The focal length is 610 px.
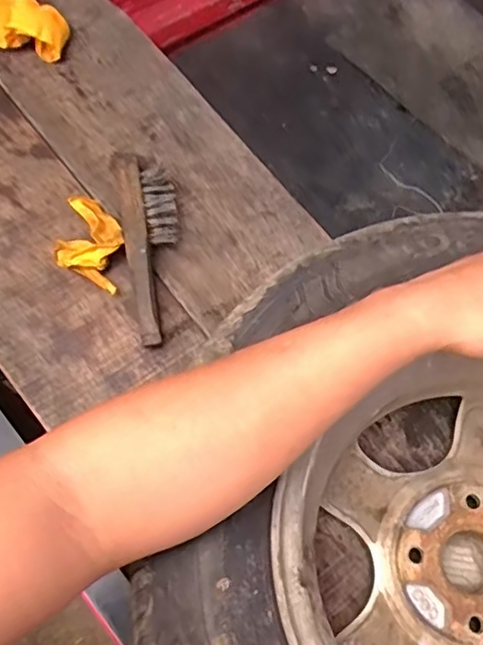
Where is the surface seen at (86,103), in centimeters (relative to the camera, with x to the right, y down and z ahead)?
(-16.1, -22.3, 69.9)

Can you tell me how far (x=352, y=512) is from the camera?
48.6cm

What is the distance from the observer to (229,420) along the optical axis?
312 millimetres

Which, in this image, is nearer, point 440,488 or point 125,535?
point 125,535

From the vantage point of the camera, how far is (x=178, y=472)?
1.008ft

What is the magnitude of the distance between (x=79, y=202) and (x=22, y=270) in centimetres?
8.5

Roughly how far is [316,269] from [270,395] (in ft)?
0.48

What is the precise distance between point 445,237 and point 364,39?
911 millimetres

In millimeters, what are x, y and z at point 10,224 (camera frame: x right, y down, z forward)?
(-220, -88, 624)

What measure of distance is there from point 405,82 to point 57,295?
873mm

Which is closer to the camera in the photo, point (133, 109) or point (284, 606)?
point (284, 606)

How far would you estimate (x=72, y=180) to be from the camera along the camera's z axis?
0.65 meters

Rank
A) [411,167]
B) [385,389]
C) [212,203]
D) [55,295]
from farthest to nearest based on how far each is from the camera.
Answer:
[411,167]
[212,203]
[55,295]
[385,389]

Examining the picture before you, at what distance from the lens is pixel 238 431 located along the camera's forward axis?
1.025ft

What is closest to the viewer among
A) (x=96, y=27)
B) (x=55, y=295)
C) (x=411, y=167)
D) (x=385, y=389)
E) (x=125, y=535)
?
(x=125, y=535)

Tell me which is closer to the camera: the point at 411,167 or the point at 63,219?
the point at 63,219

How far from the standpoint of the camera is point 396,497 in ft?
1.59

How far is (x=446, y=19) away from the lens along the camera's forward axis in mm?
1262

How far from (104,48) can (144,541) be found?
0.60 m

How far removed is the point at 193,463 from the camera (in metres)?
0.31

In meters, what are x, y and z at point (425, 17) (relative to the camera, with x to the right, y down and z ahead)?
(0.361, -0.577, 1.256)

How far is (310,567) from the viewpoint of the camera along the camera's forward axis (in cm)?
39.9

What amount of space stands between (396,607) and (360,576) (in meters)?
0.05
